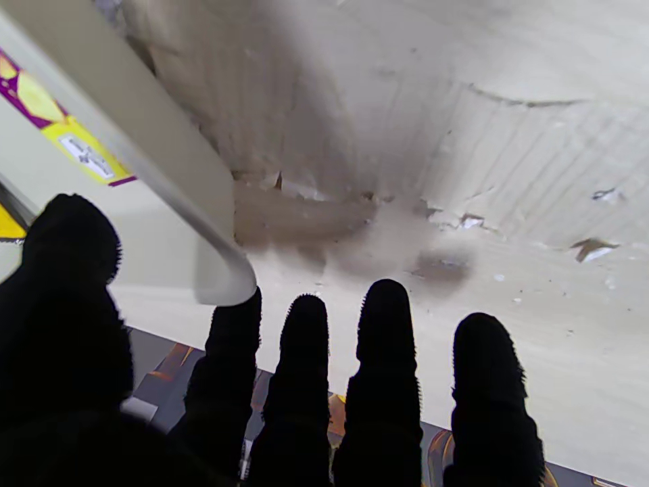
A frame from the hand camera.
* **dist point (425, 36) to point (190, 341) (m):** 0.400
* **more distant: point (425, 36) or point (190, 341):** point (190, 341)
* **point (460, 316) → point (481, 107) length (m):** 0.127
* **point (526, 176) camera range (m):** 0.116
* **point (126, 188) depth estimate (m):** 0.159
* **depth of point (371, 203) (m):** 0.140
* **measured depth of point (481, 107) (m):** 0.100
